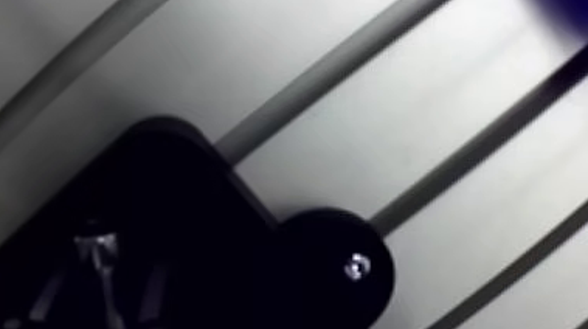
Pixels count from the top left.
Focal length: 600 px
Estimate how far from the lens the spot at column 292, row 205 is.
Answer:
It's roughly 184 mm from the lens.
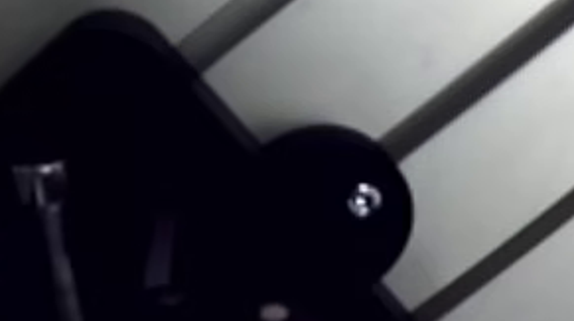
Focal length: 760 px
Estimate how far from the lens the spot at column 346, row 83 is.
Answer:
It's roughly 179 mm from the lens.
